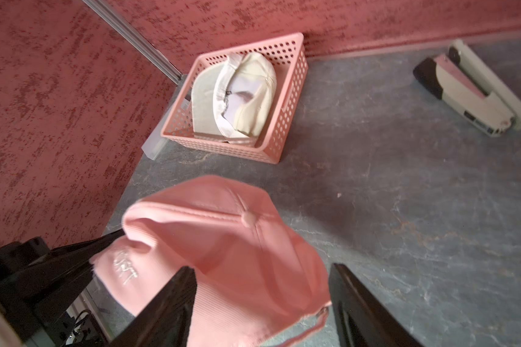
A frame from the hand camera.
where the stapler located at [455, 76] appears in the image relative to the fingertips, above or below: Above
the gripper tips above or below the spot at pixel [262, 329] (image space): Above
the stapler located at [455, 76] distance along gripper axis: 261 millimetres
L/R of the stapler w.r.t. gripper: Right
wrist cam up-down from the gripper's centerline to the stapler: 57 millimetres up
